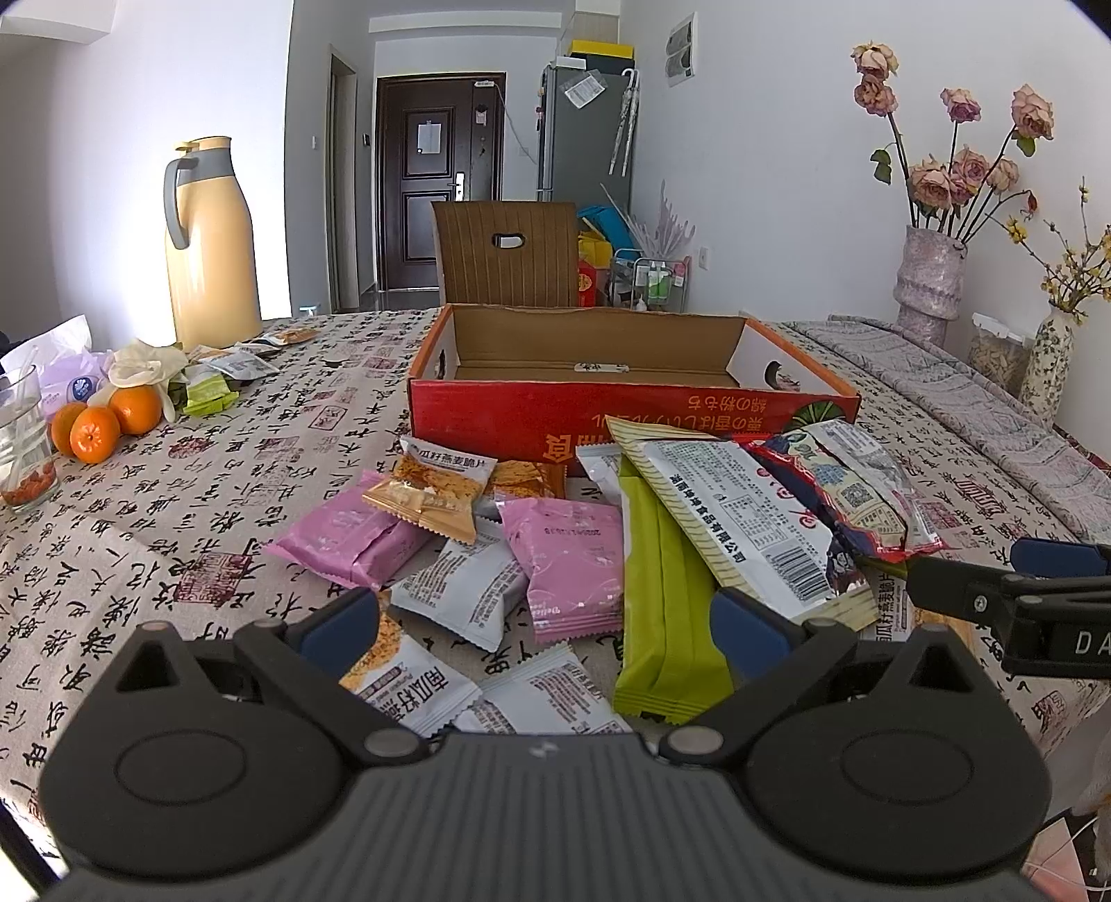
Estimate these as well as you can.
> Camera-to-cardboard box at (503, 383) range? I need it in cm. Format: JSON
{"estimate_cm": 31.7}
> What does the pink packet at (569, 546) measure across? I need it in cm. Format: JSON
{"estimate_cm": 4.9}
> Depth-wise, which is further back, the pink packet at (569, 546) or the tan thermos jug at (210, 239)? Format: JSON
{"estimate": "tan thermos jug"}
